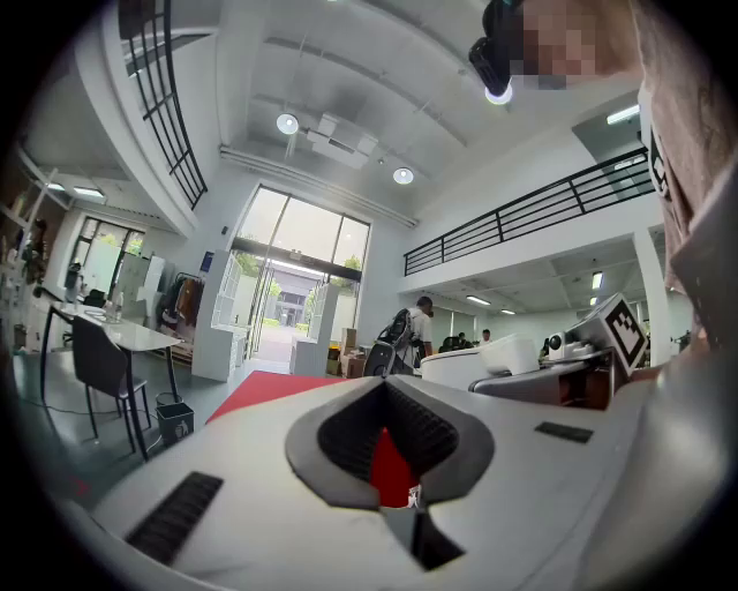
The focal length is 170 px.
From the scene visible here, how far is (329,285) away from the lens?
2.951 meters

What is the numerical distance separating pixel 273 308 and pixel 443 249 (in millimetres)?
4053

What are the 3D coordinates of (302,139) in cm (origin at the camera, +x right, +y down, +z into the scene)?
(-174.6, -364.4, 314.3)

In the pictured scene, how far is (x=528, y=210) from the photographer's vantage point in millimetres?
2233

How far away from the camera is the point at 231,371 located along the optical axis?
1.845 m

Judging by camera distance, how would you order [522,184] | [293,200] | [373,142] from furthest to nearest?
[293,200] → [373,142] → [522,184]

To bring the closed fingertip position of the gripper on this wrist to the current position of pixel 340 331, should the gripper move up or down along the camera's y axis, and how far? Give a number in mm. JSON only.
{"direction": "down", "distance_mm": 875}

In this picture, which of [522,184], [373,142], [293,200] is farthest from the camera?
[293,200]

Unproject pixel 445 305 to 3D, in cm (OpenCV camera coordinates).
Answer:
(229.9, 42.0, 554.7)

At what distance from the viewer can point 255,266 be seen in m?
3.340

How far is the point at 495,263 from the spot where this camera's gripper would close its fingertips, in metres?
3.216

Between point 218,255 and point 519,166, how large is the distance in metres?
5.353

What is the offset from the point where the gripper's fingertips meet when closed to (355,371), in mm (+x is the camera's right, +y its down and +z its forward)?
(-412, 1483, 3111)

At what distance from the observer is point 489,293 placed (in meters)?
4.334

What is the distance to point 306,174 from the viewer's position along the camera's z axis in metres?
3.407

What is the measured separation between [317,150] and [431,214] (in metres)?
3.262

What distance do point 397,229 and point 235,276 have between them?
4321 mm

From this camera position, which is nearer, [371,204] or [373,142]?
[373,142]

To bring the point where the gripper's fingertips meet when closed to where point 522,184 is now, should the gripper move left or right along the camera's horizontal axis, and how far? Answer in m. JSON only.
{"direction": "right", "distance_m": 2.660}

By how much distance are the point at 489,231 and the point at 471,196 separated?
1.111m

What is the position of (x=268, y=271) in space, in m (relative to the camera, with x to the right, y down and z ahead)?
(-2.437, -0.471, 3.536)

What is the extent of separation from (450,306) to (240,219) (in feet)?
20.919

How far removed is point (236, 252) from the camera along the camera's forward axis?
10.350 ft

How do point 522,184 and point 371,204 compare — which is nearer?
point 522,184

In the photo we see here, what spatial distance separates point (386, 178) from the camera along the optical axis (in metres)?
4.290

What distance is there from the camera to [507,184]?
2.573 meters

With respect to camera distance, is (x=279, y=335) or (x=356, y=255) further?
(x=356, y=255)
